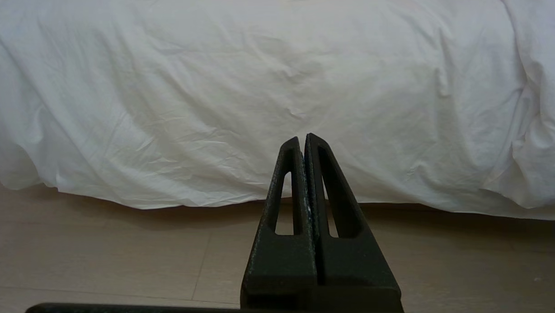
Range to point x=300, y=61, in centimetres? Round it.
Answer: Around 56 cm.
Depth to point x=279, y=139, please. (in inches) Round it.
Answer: Around 24 in.
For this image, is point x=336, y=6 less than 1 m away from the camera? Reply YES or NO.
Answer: YES.
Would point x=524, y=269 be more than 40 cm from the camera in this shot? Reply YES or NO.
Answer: YES.
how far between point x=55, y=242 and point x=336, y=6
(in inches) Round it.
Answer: Around 38 in.
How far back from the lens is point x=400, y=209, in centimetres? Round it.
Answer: Around 91 cm.
